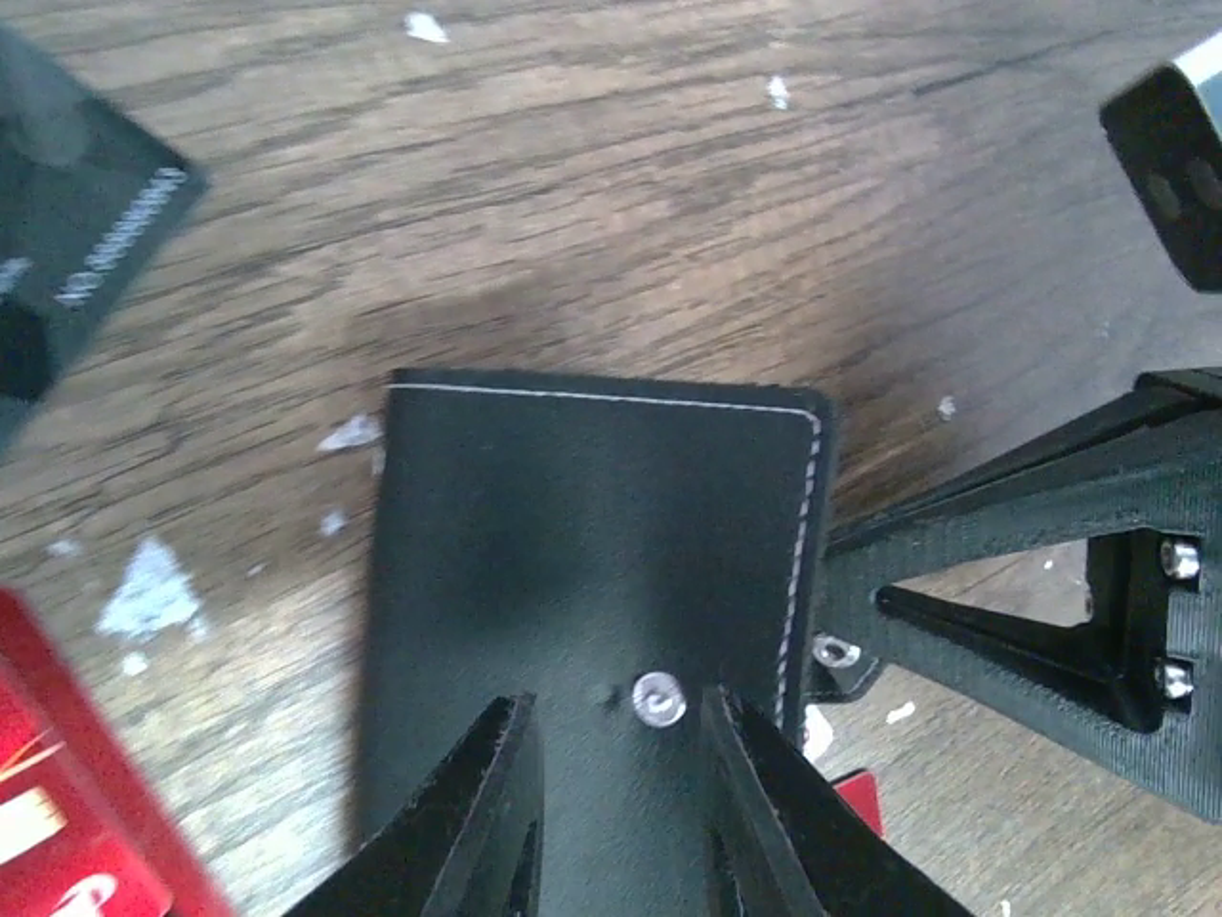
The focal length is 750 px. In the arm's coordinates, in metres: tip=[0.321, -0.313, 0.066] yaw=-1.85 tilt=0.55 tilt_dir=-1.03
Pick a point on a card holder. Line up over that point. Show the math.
Card holder: at (594, 518)
Going straight down, the gripper lands at: (565, 683)
Offset right in the picture ≈ 0.005 m
Offset up in the picture ≈ 0.024 m
Picture right, in the arm's axes = (cos(yaw), sin(yaw)) = (cos(-1.85), sin(-1.85)) = (-0.276, -0.961)
Picture up, in the arm's axes = (-sin(yaw), cos(yaw)) = (0.961, -0.276)
Move = offset right * picture right + offset up * picture up = 0.005 * (-0.276, -0.961) + 0.024 * (0.961, -0.276) = (0.022, -0.011) m
New position = tip + move = (0.321, -0.313) + (0.022, -0.011) = (0.343, -0.324) m
Length of the move = sqrt(0.022^2 + (-0.011)^2) = 0.025 m
Lined up already (within 0.02 m)? 0.025 >= 0.02, so no
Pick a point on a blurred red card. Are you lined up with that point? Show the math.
Blurred red card: at (67, 812)
Going straight down, the gripper lands at: (565, 683)
Offset right in the picture ≈ -0.075 m
Offset up in the picture ≈ -0.022 m
Picture right, in the arm's axes = (cos(yaw), sin(yaw)) = (cos(-1.85), sin(-1.85)) = (-0.276, -0.961)
Picture up, in the arm's axes = (-sin(yaw), cos(yaw)) = (0.961, -0.276)
Move = offset right * picture right + offset up * picture up = -0.075 * (-0.276, -0.961) + (-0.022) * (0.961, -0.276) = (0.000, 0.078) m
New position = tip + move = (0.321, -0.313) + (0.000, 0.078) = (0.321, -0.235) m
Length of the move = sqrt(0.000^2 + 0.078^2) = 0.078 m
Lined up (within 0.02 m)? 0.078 >= 0.02, so no
